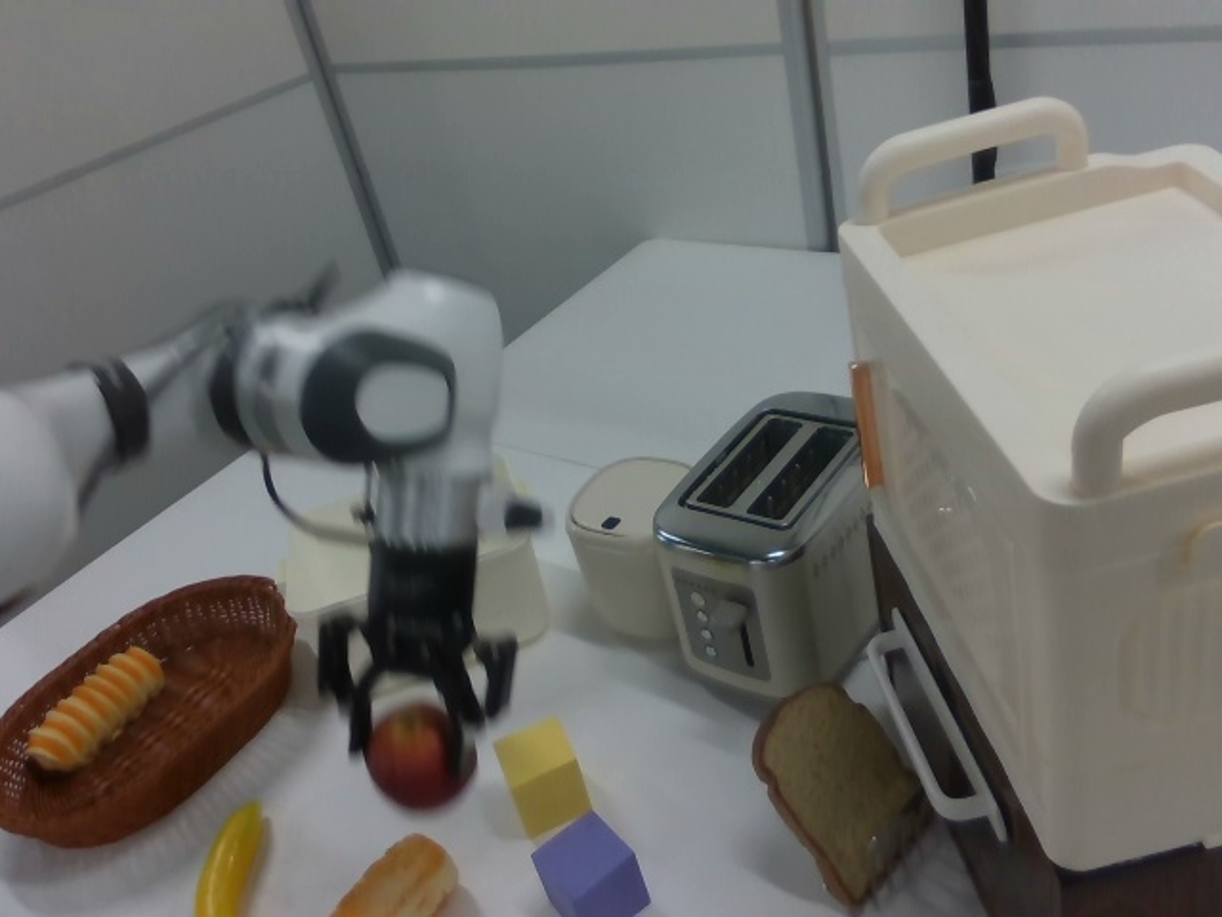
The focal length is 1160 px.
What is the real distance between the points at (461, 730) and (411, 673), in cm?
5.3
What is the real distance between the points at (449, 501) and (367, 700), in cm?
17.7
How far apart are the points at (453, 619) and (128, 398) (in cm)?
25.8
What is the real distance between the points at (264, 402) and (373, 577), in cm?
16.0
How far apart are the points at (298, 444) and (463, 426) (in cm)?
11.6
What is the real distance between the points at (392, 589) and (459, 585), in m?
0.045
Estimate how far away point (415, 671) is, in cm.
81.5
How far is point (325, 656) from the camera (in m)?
0.829
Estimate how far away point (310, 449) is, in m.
0.696
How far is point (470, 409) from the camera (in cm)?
77.0
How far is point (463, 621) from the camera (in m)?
0.804
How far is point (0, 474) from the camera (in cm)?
52.4
